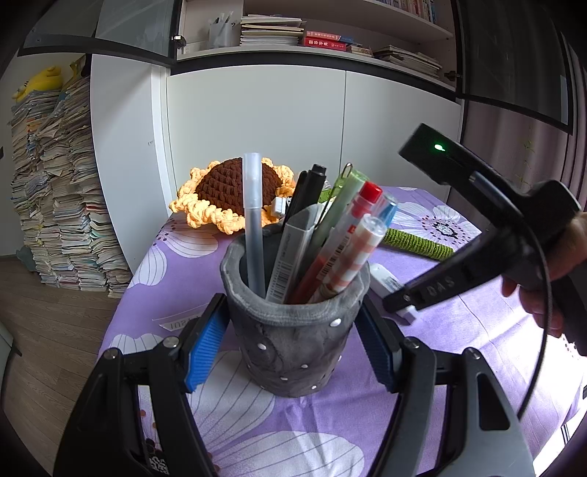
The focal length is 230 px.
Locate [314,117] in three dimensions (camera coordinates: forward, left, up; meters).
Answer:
(0.576, -0.057, 0.350)

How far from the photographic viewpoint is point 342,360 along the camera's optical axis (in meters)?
0.152

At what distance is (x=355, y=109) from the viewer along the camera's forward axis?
1.889 ft

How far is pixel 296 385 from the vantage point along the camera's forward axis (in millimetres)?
111

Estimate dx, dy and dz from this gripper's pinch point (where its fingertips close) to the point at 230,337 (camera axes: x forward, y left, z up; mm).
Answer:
(35, 52, -45)

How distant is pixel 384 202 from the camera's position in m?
0.078

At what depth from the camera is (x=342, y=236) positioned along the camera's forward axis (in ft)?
0.282

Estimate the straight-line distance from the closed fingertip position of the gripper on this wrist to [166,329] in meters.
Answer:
0.126

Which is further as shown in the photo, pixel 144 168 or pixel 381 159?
pixel 381 159

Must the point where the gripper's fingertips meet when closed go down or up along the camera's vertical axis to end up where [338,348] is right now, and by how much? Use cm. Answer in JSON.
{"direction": "down", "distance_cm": 1.9}

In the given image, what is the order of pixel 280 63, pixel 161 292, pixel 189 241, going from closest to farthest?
pixel 161 292, pixel 189 241, pixel 280 63

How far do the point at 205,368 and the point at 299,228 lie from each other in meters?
0.074

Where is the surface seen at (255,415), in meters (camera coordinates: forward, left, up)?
(0.113, 0.026, -0.115)

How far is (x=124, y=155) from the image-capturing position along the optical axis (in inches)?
18.35

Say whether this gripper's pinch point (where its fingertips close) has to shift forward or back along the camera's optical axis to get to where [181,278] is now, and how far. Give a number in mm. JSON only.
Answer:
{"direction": "forward", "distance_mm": 92}

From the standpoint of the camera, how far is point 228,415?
11.0 centimetres

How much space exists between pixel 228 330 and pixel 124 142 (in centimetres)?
60.7

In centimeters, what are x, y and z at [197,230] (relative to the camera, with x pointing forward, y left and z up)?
(30.3, 14.1, 1.3)

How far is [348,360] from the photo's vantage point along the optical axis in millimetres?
152

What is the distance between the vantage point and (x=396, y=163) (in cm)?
69.0

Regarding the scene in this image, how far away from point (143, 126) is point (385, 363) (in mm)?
668

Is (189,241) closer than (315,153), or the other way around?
(189,241)

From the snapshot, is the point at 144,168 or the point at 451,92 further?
the point at 451,92

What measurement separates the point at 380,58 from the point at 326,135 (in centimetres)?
47.2

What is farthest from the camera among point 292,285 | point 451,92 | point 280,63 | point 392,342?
point 451,92

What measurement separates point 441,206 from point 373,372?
431 millimetres

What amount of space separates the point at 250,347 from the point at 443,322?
18.8 cm
